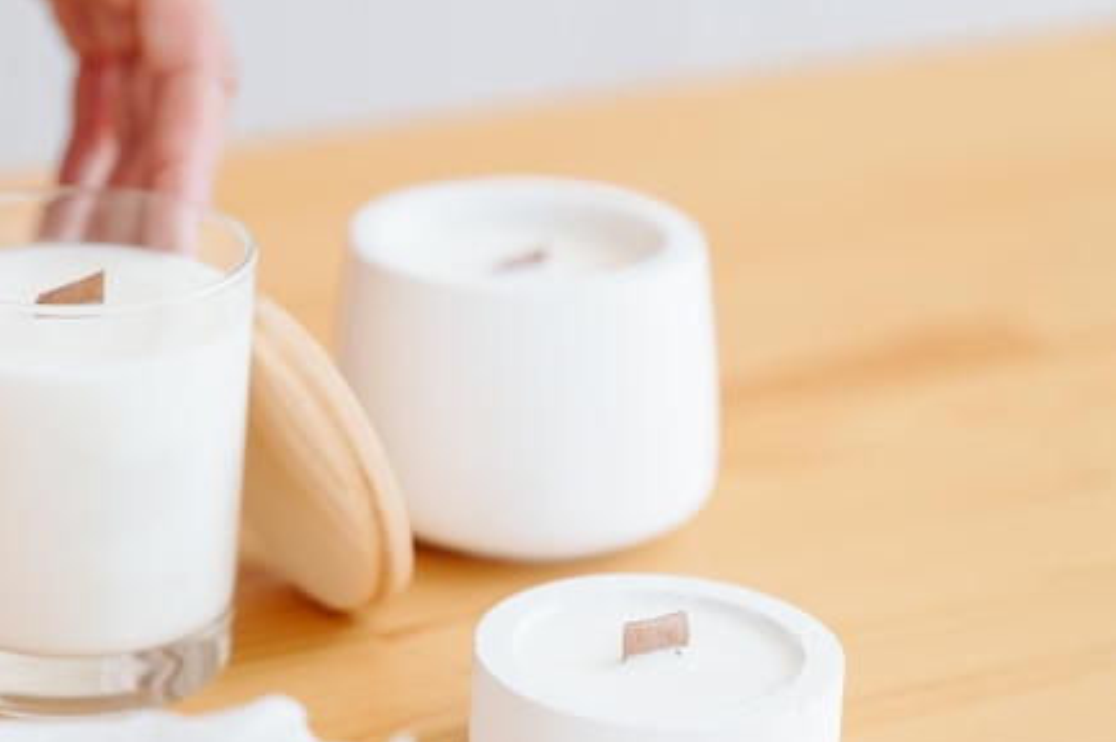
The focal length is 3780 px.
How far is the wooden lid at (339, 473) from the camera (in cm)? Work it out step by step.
Edges: (258, 296), (364, 611)
True span ~ 7.5 cm
Apparent span = sqrt((364 - 258)**2 + (611 - 296)**2) = 332 px
Depth = focal length * true span / apparent span = 3780 * 7.5 / 332 = 85.4 cm
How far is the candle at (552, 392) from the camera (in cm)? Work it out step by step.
Edges: (529, 177), (529, 558)
True span ~ 9.1 cm
Apparent span = 558 - 177 = 381 px
Depth = focal length * true span / apparent span = 3780 * 9.1 / 381 = 90.3 cm
